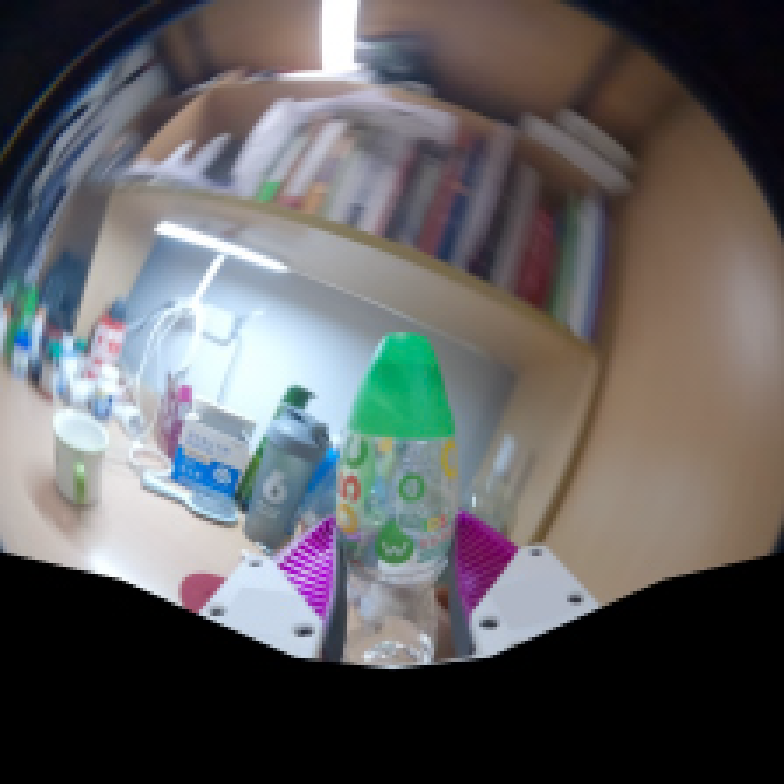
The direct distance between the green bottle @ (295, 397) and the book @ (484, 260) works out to 35.9 centimeters.
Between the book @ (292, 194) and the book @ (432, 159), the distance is 23.5 centimeters.
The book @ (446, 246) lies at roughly 36.4 centimeters from the camera.
